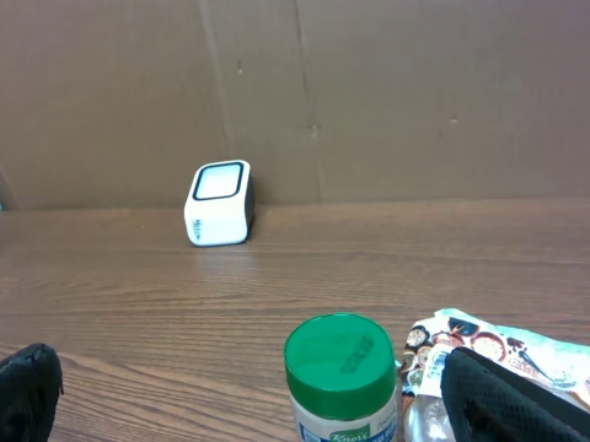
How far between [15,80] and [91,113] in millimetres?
190

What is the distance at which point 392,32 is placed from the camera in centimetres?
51.7

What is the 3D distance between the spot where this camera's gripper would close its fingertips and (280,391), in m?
0.249

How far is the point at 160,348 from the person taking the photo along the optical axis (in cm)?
38.3

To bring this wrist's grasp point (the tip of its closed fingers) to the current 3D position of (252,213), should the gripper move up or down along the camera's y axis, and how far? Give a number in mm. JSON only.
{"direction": "up", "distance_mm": 47}

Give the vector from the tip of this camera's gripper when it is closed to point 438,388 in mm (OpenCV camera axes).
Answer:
(98, 69, 161)

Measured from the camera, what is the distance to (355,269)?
0.465 meters

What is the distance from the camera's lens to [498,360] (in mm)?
264

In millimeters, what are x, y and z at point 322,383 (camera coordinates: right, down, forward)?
(15, 89, 221)

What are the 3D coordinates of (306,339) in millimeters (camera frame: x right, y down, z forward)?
(7, 74, 250)

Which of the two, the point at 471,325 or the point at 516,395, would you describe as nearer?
the point at 516,395

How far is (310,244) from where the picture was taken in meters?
0.533

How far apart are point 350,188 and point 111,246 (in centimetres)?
39.3

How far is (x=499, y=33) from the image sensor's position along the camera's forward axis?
0.488m

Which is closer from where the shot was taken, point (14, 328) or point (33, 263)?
point (14, 328)

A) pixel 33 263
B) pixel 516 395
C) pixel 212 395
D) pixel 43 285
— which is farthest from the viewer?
pixel 33 263

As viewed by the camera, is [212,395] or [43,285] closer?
[212,395]

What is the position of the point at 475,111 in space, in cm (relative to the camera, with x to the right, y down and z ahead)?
(22.7, -14.0, 53.0)

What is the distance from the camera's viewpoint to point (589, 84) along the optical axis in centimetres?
48.7

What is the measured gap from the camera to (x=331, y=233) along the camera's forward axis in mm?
550

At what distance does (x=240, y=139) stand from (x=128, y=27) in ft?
0.837

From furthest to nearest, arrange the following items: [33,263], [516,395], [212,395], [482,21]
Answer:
[33,263] > [482,21] > [212,395] > [516,395]

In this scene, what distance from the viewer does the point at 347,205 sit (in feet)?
2.055

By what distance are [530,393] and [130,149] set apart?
753 millimetres

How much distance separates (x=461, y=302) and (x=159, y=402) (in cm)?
28.8

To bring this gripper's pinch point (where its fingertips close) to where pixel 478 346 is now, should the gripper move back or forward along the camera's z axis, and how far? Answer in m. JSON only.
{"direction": "forward", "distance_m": 0.181}

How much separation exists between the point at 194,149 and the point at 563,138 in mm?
525
